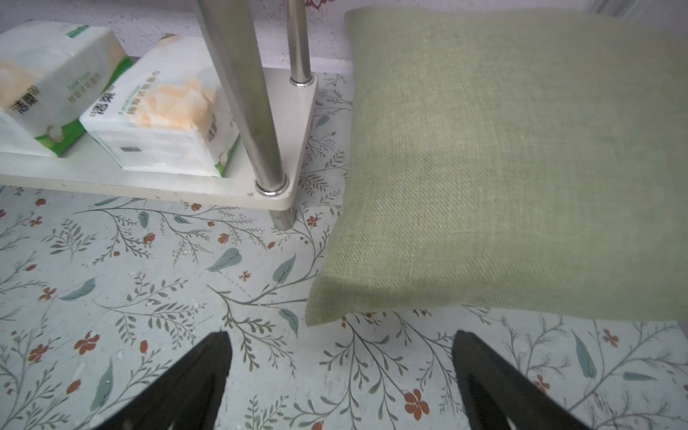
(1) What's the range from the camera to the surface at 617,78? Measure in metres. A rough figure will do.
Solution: 0.19
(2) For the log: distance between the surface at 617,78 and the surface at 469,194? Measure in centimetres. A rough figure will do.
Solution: 16
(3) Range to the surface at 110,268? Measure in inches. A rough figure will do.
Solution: 10
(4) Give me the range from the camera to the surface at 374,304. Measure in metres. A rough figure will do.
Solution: 0.16
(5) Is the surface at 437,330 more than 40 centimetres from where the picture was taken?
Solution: No
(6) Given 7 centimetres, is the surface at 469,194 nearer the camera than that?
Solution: No
